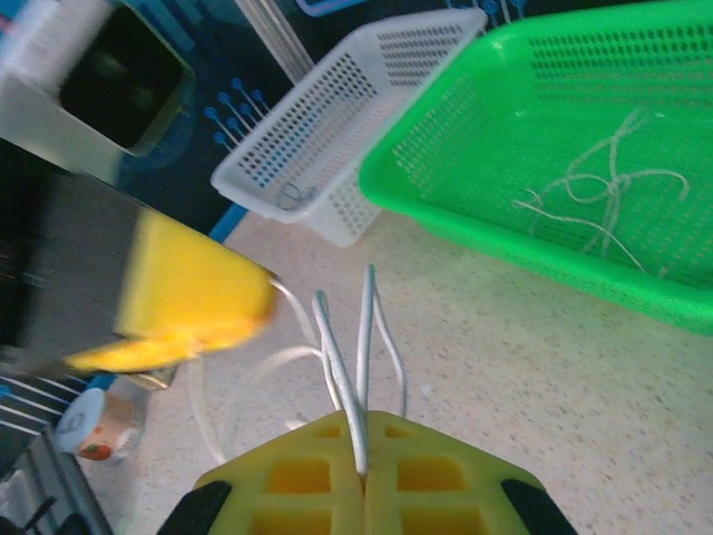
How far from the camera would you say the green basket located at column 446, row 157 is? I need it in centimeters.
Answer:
I'd say 49.5 centimeters.
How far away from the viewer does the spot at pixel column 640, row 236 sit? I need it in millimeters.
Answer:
Roughly 350 millimeters from the viewpoint.
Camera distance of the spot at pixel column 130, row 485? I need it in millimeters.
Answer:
Somewhere near 485 millimeters.
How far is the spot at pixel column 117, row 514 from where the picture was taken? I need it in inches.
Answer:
The spot at pixel column 117, row 514 sits about 18.5 inches away.
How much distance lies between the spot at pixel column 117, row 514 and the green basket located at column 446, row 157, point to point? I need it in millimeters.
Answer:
I'd say 535 millimeters.
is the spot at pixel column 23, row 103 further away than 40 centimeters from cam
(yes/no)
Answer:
no
